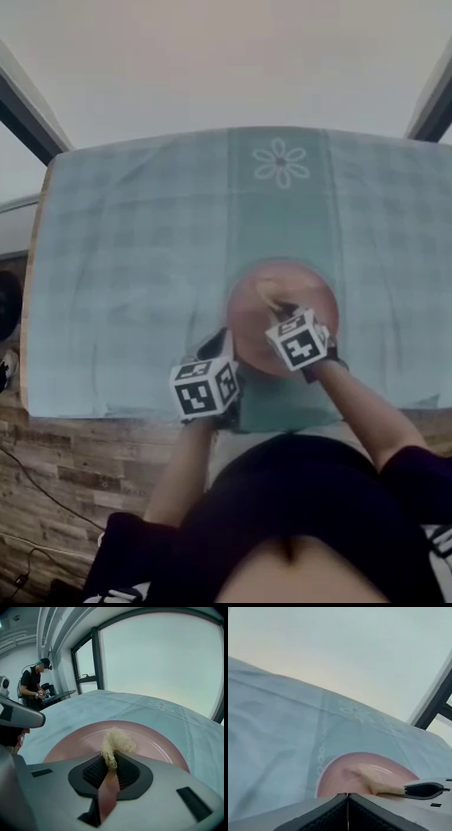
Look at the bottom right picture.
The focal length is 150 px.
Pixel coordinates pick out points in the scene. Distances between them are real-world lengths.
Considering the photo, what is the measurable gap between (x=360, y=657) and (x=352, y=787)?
32.66 inches

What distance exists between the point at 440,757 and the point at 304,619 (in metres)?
1.009

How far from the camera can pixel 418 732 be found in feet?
2.302

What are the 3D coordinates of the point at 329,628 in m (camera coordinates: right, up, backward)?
(-0.064, 0.535, -0.787)

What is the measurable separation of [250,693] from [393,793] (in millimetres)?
395

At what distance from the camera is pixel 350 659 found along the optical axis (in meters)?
0.882

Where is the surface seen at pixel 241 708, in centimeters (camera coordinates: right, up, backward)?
(-21.4, 2.2, -28.4)

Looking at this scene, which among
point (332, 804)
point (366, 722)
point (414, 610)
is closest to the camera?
point (332, 804)

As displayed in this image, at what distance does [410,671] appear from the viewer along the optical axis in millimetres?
934

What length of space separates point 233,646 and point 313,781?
1028 millimetres

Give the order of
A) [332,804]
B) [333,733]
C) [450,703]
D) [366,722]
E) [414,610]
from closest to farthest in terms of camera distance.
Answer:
[332,804], [333,733], [366,722], [414,610], [450,703]

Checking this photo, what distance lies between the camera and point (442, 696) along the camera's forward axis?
3.089 feet

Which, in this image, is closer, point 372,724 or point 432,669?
point 372,724

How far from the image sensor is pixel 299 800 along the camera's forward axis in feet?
0.584

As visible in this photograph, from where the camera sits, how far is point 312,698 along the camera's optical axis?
49.7 centimetres

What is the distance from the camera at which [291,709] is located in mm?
372

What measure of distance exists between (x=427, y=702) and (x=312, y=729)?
3.389 ft

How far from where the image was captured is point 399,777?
11.36 inches

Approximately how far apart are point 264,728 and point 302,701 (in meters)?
0.193

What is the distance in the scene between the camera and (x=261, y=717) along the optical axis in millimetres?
290

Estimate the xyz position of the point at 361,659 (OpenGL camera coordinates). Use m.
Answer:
(0.136, 0.380, -0.886)

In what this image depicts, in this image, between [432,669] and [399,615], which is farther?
[432,669]

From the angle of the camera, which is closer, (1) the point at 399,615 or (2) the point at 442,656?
(1) the point at 399,615
